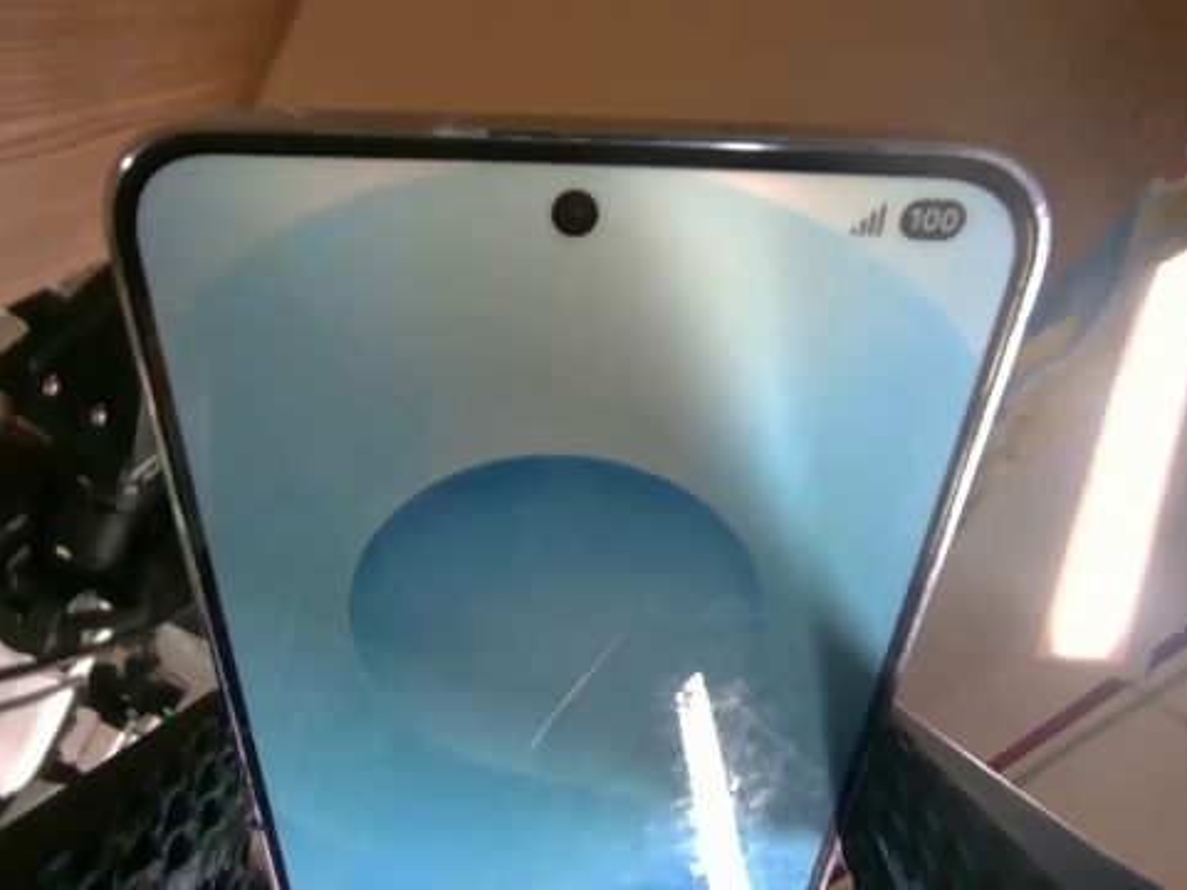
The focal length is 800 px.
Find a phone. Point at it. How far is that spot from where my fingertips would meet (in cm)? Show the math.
Where the fingertips would meet: pixel (544, 731), depth ~ 9.5 cm
Phone: pixel (577, 374), depth ~ 6.7 cm
Ahead = object depth - fingertip depth = 6.7 - 9.5 = -2.8 cm
Right of the fingertips ~ 0.3 cm
Down from the fingertips ~ -4.0 cm
Total distance = sqrt(ahead**2 + right**2 + down**2) = sqrt((-2.8)**2 + 0.3**2 + (-4.0)**2) = 4.9 cm
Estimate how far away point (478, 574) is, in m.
0.076
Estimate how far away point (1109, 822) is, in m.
2.396
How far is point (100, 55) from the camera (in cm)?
53.2
